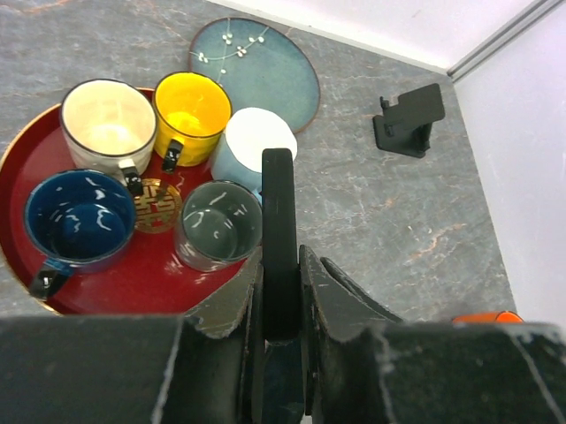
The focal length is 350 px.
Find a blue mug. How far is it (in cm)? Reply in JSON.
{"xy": [254, 130], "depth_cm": 38.2}
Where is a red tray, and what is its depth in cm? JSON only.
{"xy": [150, 282], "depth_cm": 39.2}
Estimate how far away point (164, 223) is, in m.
0.42
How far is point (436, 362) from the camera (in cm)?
3.1
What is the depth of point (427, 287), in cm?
57.3
